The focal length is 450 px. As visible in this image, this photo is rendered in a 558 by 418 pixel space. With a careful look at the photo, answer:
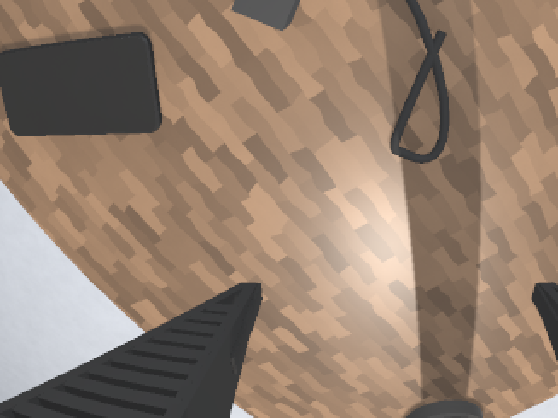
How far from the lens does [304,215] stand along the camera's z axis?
33.0 centimetres

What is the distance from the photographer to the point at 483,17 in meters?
0.238

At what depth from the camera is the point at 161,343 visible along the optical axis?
82 mm

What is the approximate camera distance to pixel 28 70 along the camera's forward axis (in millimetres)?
299

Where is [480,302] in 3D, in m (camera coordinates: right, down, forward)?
(0.166, 0.083, 0.349)

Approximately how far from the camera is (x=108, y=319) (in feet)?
5.182

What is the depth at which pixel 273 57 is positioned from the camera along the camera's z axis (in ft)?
0.901

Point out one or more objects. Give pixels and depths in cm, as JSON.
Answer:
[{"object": "phone", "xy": [81, 87], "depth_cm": 29.9}]

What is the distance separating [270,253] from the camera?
0.352 m

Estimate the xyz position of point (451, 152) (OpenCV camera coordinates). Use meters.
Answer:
(0.116, -0.037, 0.287)

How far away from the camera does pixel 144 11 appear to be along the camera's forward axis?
272 mm
